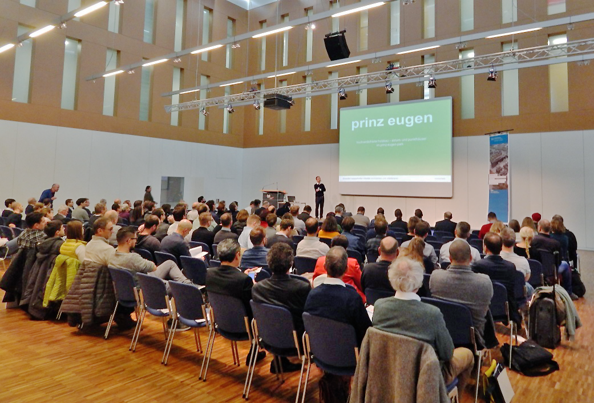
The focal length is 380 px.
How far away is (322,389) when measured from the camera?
2705mm

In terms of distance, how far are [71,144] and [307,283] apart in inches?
474

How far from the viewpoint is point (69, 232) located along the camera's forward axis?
4.36m

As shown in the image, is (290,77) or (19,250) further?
(290,77)

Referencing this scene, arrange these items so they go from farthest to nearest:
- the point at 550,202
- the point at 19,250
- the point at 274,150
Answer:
1. the point at 274,150
2. the point at 550,202
3. the point at 19,250

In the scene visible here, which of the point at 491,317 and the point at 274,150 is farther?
the point at 274,150

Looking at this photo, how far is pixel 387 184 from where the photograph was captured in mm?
12859

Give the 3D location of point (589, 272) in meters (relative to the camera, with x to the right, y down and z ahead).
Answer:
(5.84, 1.42, 7.52)

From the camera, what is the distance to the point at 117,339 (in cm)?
409

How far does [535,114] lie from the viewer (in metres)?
11.0

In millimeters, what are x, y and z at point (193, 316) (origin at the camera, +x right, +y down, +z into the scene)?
(-918, 1025, 3352)

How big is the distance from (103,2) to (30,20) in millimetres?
6413

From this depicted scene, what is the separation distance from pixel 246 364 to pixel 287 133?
13.1 meters

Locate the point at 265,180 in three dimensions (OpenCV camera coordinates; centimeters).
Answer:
(-137, -89, 1641)

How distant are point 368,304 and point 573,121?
10.5m

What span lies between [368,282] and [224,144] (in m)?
14.0

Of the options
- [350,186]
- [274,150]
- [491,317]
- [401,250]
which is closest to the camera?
[491,317]

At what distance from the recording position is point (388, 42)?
531 inches

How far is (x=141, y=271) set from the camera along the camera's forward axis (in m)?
3.96

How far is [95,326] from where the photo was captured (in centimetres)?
447

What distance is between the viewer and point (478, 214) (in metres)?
11.7

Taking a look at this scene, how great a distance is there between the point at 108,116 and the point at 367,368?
1330cm
